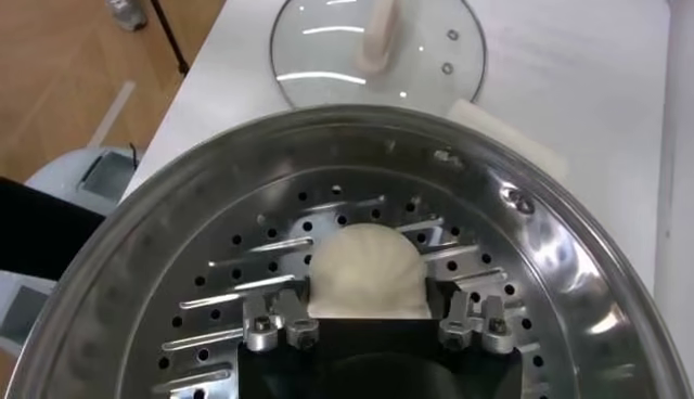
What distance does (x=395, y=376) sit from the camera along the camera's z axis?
12.7cm

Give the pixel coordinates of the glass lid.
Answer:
(326,54)

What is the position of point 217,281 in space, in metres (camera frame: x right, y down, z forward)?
(-0.091, 0.054, 0.240)

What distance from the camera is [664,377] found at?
159 mm

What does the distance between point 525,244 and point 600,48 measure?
1.404 feet

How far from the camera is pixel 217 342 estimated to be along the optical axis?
22.9 cm

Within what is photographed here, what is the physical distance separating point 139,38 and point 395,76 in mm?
1354

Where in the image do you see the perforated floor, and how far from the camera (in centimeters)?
(218, 313), 23.8 centimeters

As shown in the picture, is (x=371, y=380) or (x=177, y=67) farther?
(x=177, y=67)

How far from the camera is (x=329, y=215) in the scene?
0.254 metres

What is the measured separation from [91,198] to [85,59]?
75.8 centimetres

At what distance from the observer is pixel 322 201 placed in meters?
0.257

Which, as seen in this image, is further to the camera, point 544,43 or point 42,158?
point 42,158

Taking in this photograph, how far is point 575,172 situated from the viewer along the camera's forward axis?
0.433 meters

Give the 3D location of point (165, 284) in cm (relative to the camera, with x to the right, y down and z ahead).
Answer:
(-12.1, 5.4, 22.9)

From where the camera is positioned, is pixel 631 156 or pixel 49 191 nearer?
pixel 631 156

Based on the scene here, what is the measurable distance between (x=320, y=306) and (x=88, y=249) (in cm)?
13.0

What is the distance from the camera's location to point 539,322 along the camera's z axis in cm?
22.0

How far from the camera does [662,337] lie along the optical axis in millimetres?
164
